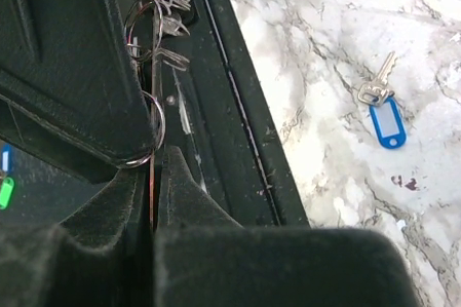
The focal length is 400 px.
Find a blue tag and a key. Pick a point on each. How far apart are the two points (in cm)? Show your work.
Blue tag: pixel (389, 125), depth ≈ 35.3 cm
Key: pixel (373, 92), depth ≈ 36.8 cm
Gap across the image ≈ 3.0 cm
Depth gap = 36.8 - 35.3 = 1.5 cm
Straight-line distance = √(gap across the image² + depth gap²) = √(3.0² + 1.5²) = 3.4 cm
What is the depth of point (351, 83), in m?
0.38
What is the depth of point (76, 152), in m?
0.14
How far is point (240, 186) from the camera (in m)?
0.42
